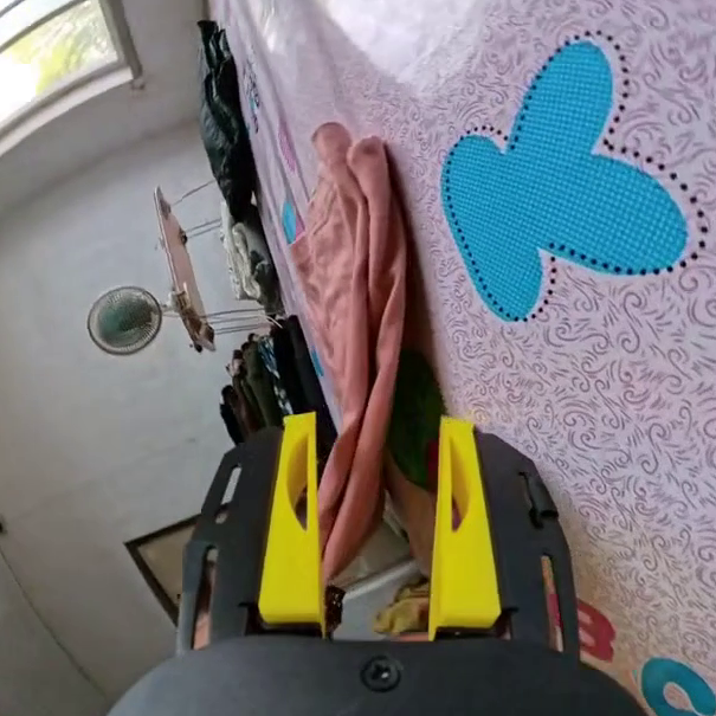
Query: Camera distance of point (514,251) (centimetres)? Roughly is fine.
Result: 12 centimetres
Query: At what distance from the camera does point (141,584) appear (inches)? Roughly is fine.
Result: 65 inches
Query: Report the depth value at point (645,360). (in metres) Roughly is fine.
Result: 0.08 metres
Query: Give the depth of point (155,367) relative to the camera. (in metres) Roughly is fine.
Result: 1.82 metres
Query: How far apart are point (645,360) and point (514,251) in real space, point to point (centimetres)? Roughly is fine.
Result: 6 centimetres
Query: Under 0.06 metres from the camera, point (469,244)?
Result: No
